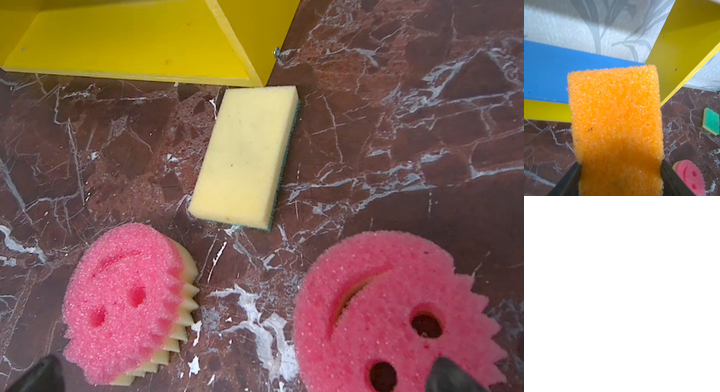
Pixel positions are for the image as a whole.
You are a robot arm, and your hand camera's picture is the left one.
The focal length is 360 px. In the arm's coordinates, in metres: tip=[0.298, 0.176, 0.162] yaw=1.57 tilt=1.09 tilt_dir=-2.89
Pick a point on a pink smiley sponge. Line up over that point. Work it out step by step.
Pink smiley sponge: pixel (123, 304)
Going straight down, the gripper lands at: (335, 390)
Offset right in the image ≈ -0.144 m
Offset up in the image ≈ 0.054 m
Image right, in the arm's axes = (cos(yaw), sin(yaw)) = (cos(1.57), sin(1.57)) = (0.001, 1.000)
Image up, in the arm's axes = (-sin(yaw), cos(yaw)) = (-1.000, 0.001)
Move = offset right × image right + offset up × image up = -0.144 × (0.001, 1.000) + 0.054 × (-1.000, 0.001) = (-0.054, -0.144) m
Target = tip + move = (0.298, 0.176) + (-0.054, -0.144) = (0.244, 0.032) m
Distance to move = √((-0.054)² + (-0.144)²) = 0.154 m
Already lined up (within 0.02 m)? 0.154 ≥ 0.02, so no
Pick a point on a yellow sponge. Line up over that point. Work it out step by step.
Yellow sponge: pixel (246, 160)
Going straight down, the gripper lands at: (335, 390)
Offset right in the image ≈ -0.052 m
Offset up in the image ≈ 0.153 m
Image right, in the arm's axes = (cos(yaw), sin(yaw)) = (cos(1.57), sin(1.57)) = (0.001, 1.000)
Image up, in the arm's axes = (-sin(yaw), cos(yaw)) = (-1.000, 0.001)
Move = offset right × image right + offset up × image up = -0.052 × (0.001, 1.000) + 0.153 × (-1.000, 0.001) = (-0.153, -0.052) m
Target = tip + move = (0.298, 0.176) + (-0.153, -0.052) = (0.145, 0.124) m
Distance to move = √((-0.153)² + (-0.052)²) = 0.162 m
Already lined up (within 0.02 m)? 0.162 ≥ 0.02, so no
